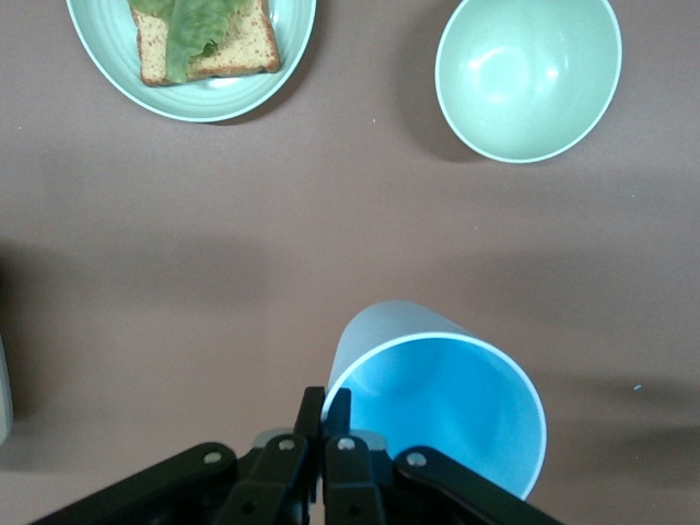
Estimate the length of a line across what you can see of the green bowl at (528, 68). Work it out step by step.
Actual size: about 13.4 cm
Edges: (435, 81), (617, 81)
Apparent size = 617 - 435 = 182 px
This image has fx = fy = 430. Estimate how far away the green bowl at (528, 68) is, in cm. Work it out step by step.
Depth = focal length * actual size / apparent size = 430 * 13.4 / 182 = 31.7 cm
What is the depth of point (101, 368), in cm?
45.0
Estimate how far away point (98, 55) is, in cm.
34.5
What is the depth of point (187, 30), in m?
0.320
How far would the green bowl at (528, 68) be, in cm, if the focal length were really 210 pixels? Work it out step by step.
Depth = focal length * actual size / apparent size = 210 * 13.4 / 182 = 15.5 cm
